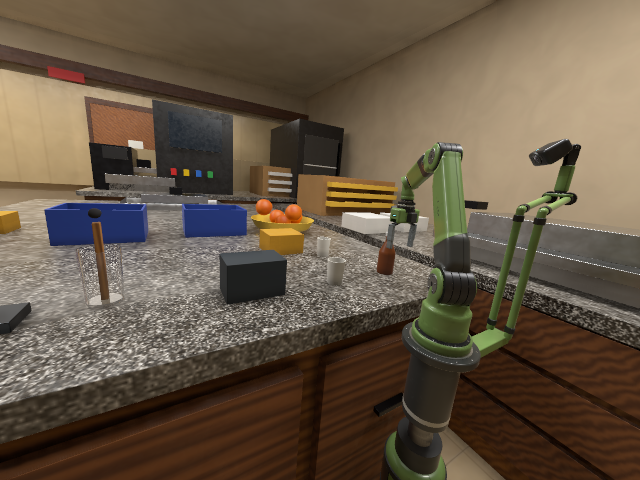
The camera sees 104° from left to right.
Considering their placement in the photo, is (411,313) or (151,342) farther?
(411,313)

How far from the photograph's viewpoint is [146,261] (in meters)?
1.005

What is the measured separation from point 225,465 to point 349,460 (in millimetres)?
480

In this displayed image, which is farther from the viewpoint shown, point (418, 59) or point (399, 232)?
point (418, 59)

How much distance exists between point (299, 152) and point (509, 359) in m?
3.431

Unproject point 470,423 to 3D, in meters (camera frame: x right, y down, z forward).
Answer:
(0.768, 0.936, 1.285)

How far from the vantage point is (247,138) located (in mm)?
4837

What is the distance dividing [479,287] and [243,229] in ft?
4.329

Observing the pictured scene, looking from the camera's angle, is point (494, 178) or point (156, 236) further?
point (494, 178)

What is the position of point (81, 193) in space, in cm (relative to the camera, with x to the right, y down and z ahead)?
(-245.1, -47.8, 258.7)

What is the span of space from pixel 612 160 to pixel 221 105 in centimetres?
498.9

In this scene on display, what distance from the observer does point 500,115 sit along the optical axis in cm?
229.7

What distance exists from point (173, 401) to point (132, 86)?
4.901 metres

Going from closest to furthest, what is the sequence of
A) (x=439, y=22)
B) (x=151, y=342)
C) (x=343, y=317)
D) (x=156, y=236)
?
(x=151, y=342) < (x=343, y=317) < (x=156, y=236) < (x=439, y=22)

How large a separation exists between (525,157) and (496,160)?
0.737 feet

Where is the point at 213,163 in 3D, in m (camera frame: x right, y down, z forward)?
(-1.422, -1.021, 3.361)

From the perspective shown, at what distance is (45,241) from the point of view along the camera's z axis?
114.9 cm

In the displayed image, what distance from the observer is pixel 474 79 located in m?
2.473

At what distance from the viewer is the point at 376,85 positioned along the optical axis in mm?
3610

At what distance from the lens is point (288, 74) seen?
4254mm

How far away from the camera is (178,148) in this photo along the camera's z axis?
3.125 m

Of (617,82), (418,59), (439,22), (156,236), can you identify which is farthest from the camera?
(418,59)

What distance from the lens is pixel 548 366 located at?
1.003 meters
